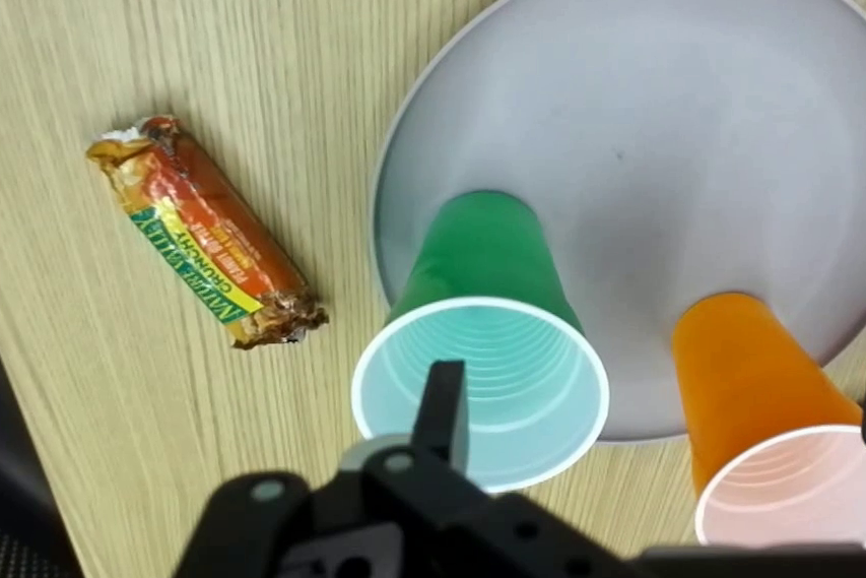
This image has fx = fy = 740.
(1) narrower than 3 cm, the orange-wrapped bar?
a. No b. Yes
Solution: a
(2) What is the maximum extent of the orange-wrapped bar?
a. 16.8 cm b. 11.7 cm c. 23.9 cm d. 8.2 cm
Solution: b
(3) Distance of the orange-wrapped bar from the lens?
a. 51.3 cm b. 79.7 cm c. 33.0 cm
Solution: c
